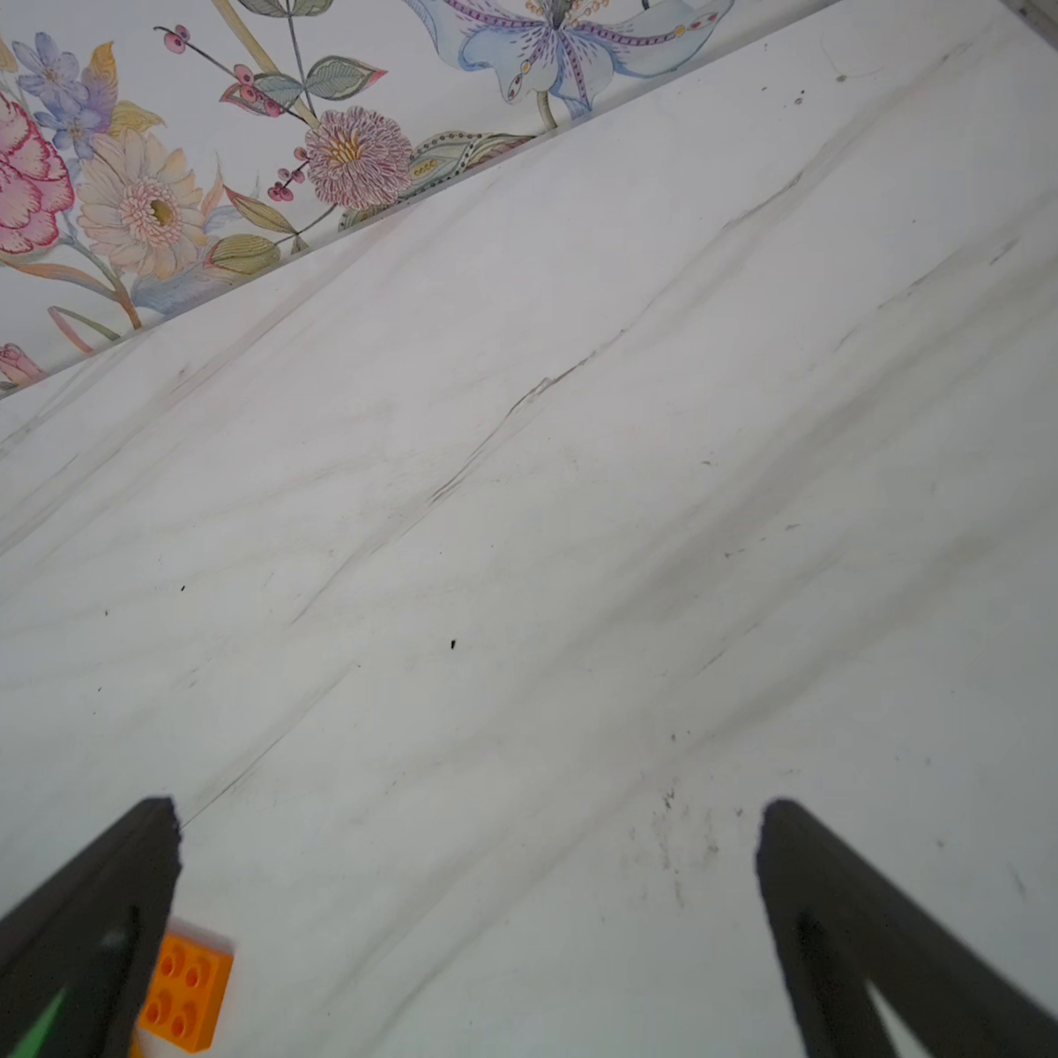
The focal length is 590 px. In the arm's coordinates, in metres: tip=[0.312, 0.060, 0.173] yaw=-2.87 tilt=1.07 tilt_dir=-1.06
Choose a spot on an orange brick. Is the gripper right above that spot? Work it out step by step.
Orange brick: pixel (189, 982)
Going straight down, the gripper lands at: (640, 881)
Gap right in the picture ~ -0.197 m
Gap up in the picture ~ -0.036 m
Picture right, in the arm's axes = (cos(yaw), sin(yaw)) = (cos(-2.87), sin(-2.87)) = (-0.963, -0.268)
Picture up, in the arm's axes = (-sin(yaw), cos(yaw)) = (0.268, -0.963)
Move = gap right * picture right + gap up * picture up = -0.197 * (-0.963, -0.268) + (-0.036) * (0.268, -0.963) = (0.180, 0.087) m
Goal = tip + move = (0.312, 0.060) + (0.180, 0.087) = (0.492, 0.147) m
Length of the move = sqrt(0.180**2 + 0.087**2) = 0.200 m
Lined up (within 0.02 m)? 0.200 >= 0.02, so no
